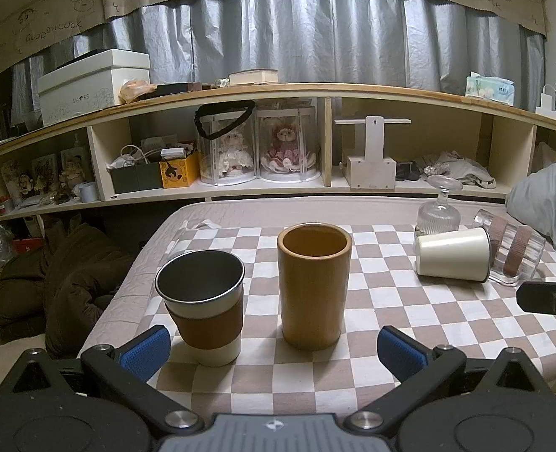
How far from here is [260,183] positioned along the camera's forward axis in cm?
91.2

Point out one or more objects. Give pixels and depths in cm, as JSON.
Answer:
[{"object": "long wooden shelf", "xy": [317, 92], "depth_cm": 75.7}, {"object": "checkered cloth", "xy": [422, 318], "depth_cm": 34.9}, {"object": "mug", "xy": [512, 251], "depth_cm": 38.3}, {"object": "wooden cup", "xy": [314, 284], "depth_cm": 28.0}, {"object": "brown sleeve", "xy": [212, 329], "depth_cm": 27.0}]

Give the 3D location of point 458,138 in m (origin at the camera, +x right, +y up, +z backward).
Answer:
(0.677, 0.345, -1.012)

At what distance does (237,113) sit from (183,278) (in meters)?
0.68

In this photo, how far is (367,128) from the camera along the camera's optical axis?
78.1 centimetres

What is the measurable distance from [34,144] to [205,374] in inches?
54.77

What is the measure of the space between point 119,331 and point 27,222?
3.207ft

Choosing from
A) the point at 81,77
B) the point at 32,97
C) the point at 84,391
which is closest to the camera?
the point at 84,391

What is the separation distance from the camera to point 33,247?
0.97 metres

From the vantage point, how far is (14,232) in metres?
1.00

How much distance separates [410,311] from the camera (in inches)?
14.25

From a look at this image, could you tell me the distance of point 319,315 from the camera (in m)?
0.30

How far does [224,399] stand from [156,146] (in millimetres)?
897

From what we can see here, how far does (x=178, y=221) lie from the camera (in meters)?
0.78

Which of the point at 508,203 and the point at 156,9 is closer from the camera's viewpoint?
the point at 508,203

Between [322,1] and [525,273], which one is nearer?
[525,273]

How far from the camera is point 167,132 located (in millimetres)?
1078

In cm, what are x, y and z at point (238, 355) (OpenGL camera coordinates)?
(-4.3, -14.0, -31.8)
